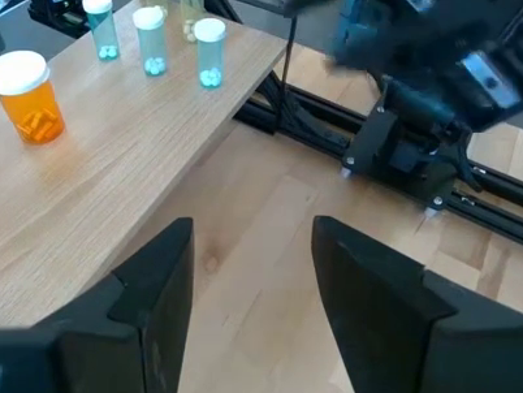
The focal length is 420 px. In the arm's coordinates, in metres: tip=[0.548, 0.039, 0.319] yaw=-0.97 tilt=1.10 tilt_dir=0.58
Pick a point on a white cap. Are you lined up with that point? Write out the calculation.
White cap: pixel (16, 70)
Going straight down, the gripper lands: below the picture
Gap right in the picture: about -0.163 m
Gap up in the picture: about 0.208 m
Picture right, in the arm's axes = (cos(yaw), sin(yaw)) = (cos(-0.97), sin(-0.97)) = (0.565, -0.825)
Picture up, in the arm's axes = (-sin(yaw), cos(yaw)) = (0.825, 0.565)
Move = gap right * picture right + gap up * picture up = -0.163 * (0.565, -0.825) + 0.208 * (0.825, 0.565) = (0.080, 0.252) m
Target = tip + move = (0.548, 0.039) + (0.080, 0.252) = (0.628, 0.291) m
Distance to move = sqrt(0.080^2 + 0.252^2) = 0.264 m
Lined up (within 0.02 m)? 0.264 >= 0.02, so no
